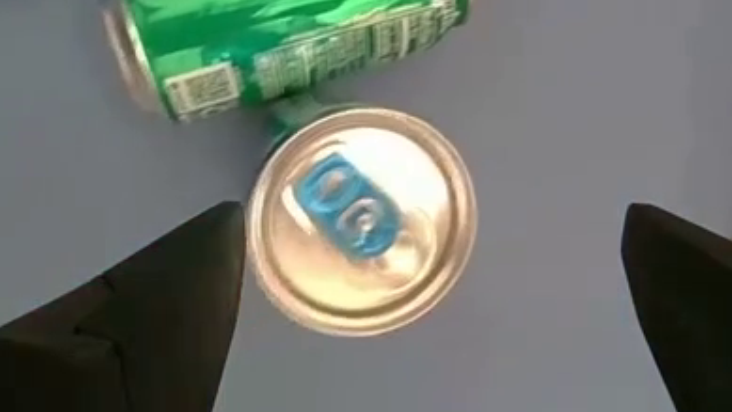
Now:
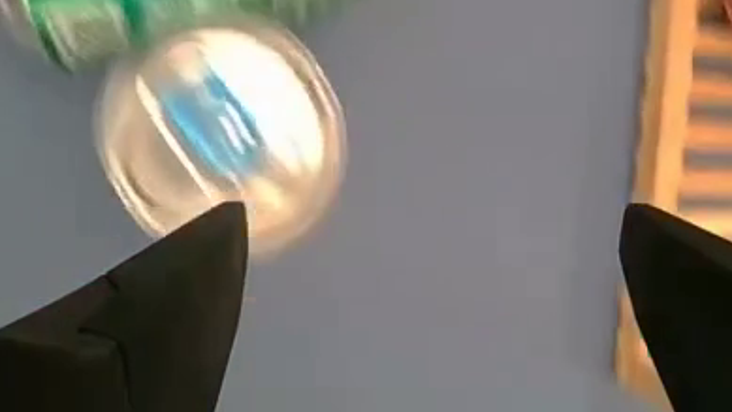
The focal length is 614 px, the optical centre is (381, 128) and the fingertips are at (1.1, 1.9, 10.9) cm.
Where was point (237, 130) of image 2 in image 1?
[371, 213]
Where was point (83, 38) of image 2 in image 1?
[199, 96]
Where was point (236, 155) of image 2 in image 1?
[372, 237]
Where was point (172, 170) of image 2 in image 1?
[312, 258]
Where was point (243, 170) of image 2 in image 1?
[380, 251]
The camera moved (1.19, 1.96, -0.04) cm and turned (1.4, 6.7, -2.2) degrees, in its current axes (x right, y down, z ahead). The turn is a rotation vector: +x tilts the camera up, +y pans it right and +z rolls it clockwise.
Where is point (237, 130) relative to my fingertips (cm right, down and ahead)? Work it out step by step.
In image 1: (371, 213)
Lens distortion: small
Without the rotation = (371, 213) rotated by (-1.4, -6.7, 2.2) degrees = (295, 227)
Shift in y = 227 - 130 = 97 px
Pixels from centre = 227 - 128 = 99 px
Depth = (focal length · move down - pixels from centre · move ahead) / shift = (614 · 1.96 - 99 · (-0.04)) / 97 = (1203.44 - (-3.96)) / 97 = 1207.4 / 97 = 12.4 cm
Right of the camera = (x - centre x) · depth / focal length = (237 - 381) · 12.4 / 614 = -2.9 cm
Down from the camera = (y - centre y) · depth / focal length = (130 - 128) · 12.4 / 614 = 0.0 cm
From the fingertips = (right, down, depth) - fingertips = (-2.9, 0.0, 12.4) - (1.1, 1.9, 10.9) = (-4.0, -1.9, 1.5) cm
Between the fingers? no
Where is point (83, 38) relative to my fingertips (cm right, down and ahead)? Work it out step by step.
In image 1: (199, 96)
Lens distortion: small
Without the rotation = (199, 96) rotated by (-1.4, -6.7, 2.2) degrees = (119, 101)
Shift in y = 101 - 38 = 63 px
Pixels from centre = 101 - 128 = -27 px
Depth = (focal length · move down - pixels from centre · move ahead) / shift = (614 · 1.96 - (-27) · (-0.04)) / 63 = (1203.44 - 1.08) / 63 = 1202.36 / 63 = 19.1 cm
Right of the camera = (x - centre x) · depth / focal length = (83 - 381) · 19.1 / 614 = -9.3 cm
Down from the camera = (y - centre y) · depth / focal length = (38 - 128) · 19.1 / 614 = -2.8 cm
From the fingertips = (right, down, depth) - fingertips = (-9.3, -2.8, 19.1) - (1.1, 1.9, 10.9) = (-10.4, -4.7, 8.2) cm
Between the fingers? no
